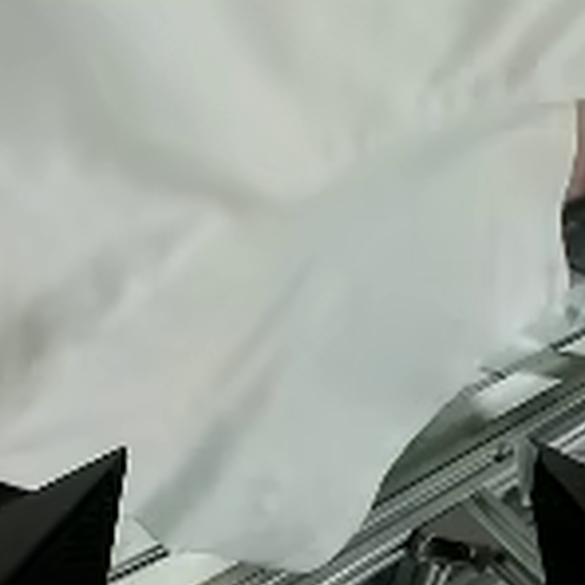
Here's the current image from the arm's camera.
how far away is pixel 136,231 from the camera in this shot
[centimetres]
23.3 cm
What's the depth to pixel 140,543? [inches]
12.6 in
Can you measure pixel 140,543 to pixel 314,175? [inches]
5.6 in
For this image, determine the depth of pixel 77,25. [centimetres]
19.2 cm
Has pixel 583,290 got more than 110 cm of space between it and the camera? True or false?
False
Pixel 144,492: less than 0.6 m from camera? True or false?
True
